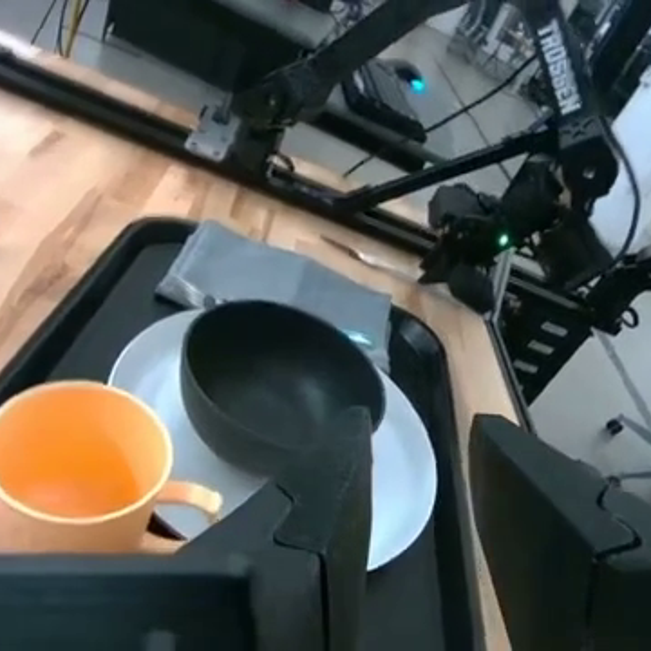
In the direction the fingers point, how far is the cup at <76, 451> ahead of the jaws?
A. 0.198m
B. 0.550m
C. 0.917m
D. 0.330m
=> A
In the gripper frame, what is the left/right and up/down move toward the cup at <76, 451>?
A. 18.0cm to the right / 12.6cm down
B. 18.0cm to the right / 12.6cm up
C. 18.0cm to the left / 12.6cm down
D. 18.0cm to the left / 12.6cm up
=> C
